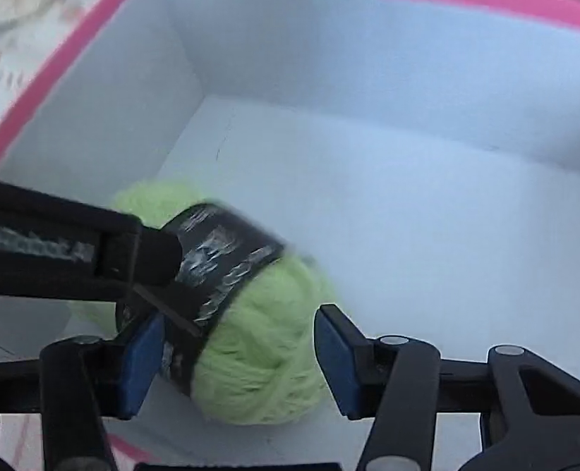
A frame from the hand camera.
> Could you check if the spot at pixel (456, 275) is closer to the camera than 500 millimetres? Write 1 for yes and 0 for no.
1
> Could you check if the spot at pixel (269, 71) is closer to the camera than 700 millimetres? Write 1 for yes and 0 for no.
1
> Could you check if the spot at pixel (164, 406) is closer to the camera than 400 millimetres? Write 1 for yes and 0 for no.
1
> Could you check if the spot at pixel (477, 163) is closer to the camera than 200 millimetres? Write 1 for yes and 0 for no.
0
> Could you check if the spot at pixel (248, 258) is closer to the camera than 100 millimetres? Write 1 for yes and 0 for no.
0
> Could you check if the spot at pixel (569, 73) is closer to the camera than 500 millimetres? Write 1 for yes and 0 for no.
1
